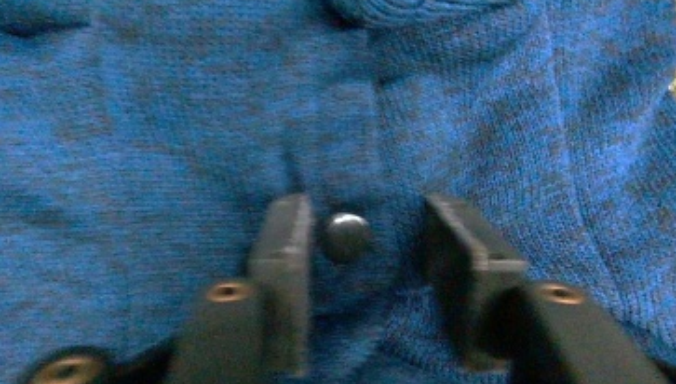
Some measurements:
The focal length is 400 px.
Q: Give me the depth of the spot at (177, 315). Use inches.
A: approximately 3.5 inches
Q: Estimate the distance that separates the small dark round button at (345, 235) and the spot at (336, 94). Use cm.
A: approximately 3.6 centimetres
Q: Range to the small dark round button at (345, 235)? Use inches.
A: approximately 3.8 inches
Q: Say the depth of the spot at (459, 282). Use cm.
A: approximately 7.5 centimetres
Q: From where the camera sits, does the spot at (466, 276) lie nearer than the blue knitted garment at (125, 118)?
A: yes
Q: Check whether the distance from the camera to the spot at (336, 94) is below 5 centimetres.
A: no
